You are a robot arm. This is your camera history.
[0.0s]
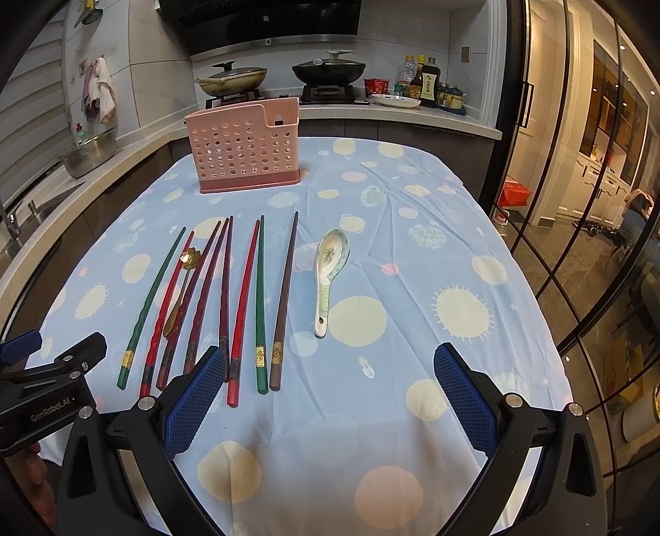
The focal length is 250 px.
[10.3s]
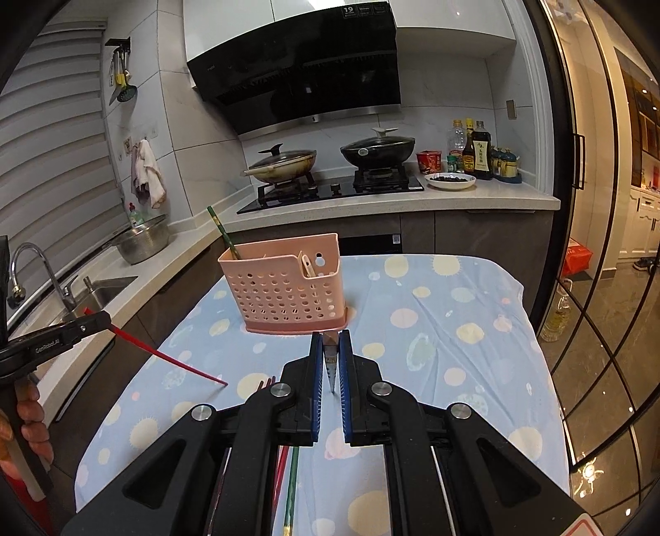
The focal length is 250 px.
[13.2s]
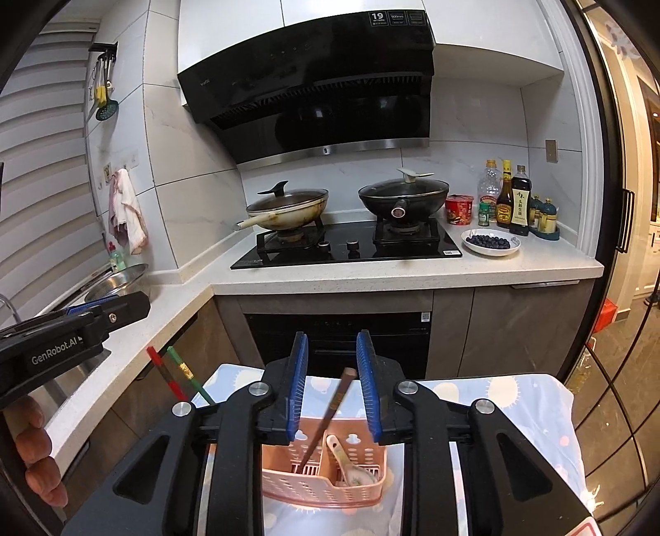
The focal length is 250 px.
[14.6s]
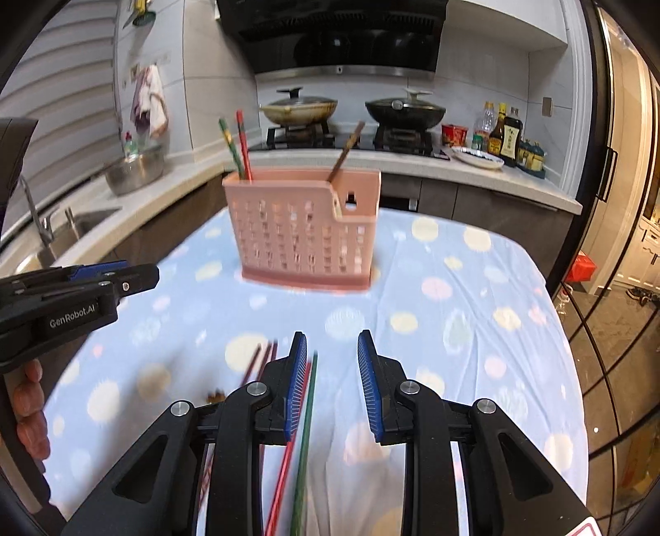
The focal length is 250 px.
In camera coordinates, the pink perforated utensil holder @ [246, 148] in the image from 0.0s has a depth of 35 centimeters.
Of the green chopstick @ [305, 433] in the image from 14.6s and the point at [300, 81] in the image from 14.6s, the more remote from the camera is the point at [300, 81] in the image from 14.6s.
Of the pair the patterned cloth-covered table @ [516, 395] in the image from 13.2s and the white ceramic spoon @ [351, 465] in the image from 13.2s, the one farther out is the patterned cloth-covered table.
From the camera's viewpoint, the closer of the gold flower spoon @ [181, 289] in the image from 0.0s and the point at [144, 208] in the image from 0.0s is the gold flower spoon @ [181, 289] in the image from 0.0s.
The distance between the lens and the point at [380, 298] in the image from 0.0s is 24 centimeters.
